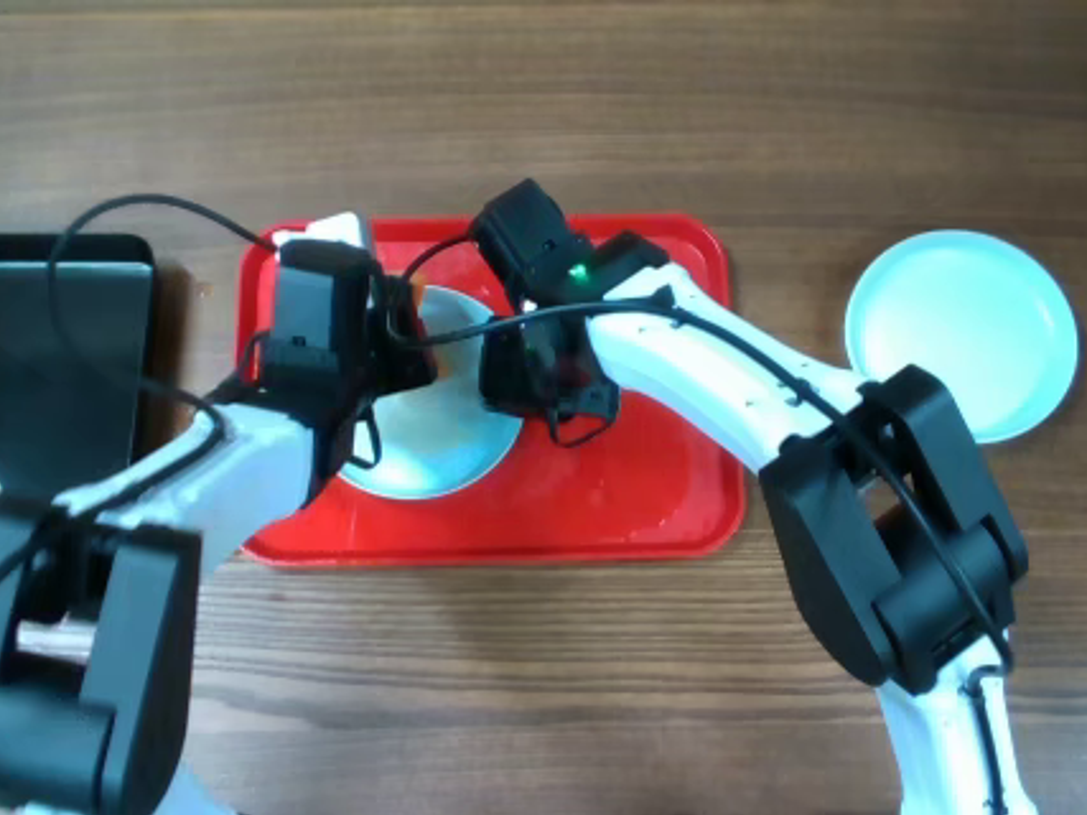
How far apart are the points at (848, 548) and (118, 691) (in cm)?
30.9
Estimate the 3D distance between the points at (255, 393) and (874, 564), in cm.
36.6
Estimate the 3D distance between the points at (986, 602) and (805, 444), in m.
0.121
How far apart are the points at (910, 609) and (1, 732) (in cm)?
38.5
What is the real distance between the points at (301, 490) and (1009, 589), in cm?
37.4
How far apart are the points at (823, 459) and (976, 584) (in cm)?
9.9
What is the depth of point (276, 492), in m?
0.627
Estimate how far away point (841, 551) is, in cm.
50.7
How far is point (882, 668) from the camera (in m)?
0.523
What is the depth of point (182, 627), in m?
0.478
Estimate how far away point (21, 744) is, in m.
0.454
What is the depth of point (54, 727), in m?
0.456
